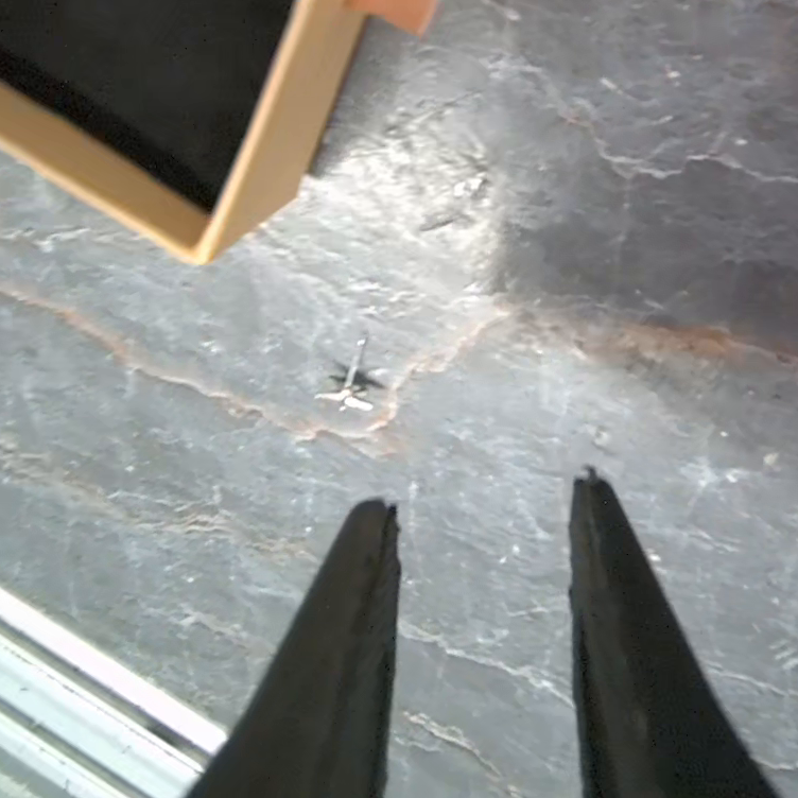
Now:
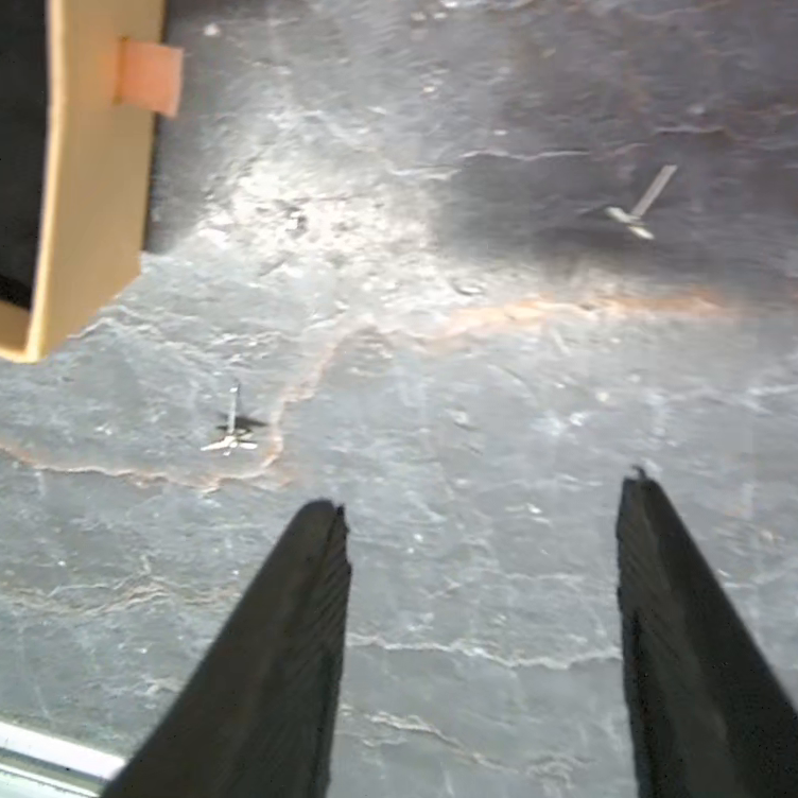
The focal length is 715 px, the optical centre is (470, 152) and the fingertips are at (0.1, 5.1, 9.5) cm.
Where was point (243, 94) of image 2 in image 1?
[459, 30]
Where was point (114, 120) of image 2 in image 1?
[337, 24]
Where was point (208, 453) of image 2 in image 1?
[315, 400]
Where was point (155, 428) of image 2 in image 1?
[264, 359]
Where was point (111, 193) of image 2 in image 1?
[309, 104]
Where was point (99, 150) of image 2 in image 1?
[318, 53]
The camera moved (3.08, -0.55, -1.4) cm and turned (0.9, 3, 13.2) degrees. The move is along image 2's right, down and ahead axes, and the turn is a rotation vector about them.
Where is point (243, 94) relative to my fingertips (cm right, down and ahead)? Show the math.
In image 1: (459, 30)
Lens distortion: small
Without the rotation = (459, 30) rotated by (-0.9, -3, -13.2) degrees = (396, 51)
Shift in x = 396 - 243 = 153 px
Pixels from centre = 396 - 470 = -74 px
Depth = (focal length * move right - pixels from centre * move ahead) / shift = (715 * 3.08 - (-74) * (-1.4)) / 153 = (2202.2 - 103.6) / 153 = 2098.6 / 153 = 13.7 cm
Right of the camera = (x - centre x) * depth / focal length = (243 - 470) * 13.7 / 715 = -4.3 cm
Down from the camera = (y - centre y) * depth / focal length = (94 - 152) * 13.7 / 715 = -1.1 cm
Offset = (right, down, depth) - fingertips = (-4.3, -1.1, 13.7) - (0.1, 5.1, 9.5) = (-4.4, -6.2, 4.2) cm
Would closing now pinch that exact spot? no
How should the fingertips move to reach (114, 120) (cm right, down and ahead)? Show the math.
In image 1: (337, 24)
Lens distortion: small
Without the rotation = (337, 24) rotated by (-0.9, -3, -13.2) degrees = (274, 72)
Shift in x = 274 - 114 = 160 px
Pixels from centre = 274 - 470 = -196 px
Depth = (focal length * move right - pixels from centre * move ahead) / shift = (715 * 3.08 - (-196) * (-1.4)) / 160 = (2202.2 - 274.4) / 160 = 1927.8 / 160 = 12.0 cm
Right of the camera = (x - centre x) * depth / focal length = (114 - 470) * 12.0 / 715 = -6.0 cm
Down from the camera = (y - centre y) * depth / focal length = (120 - 152) * 12.0 / 715 = -0.5 cm
Offset = (right, down, depth) - fingertips = (-6.0, -0.5, 12.0) - (0.1, 5.1, 9.5) = (-6.1, -5.6, 2.5) cm
Would closing now pinch that exact spot? no
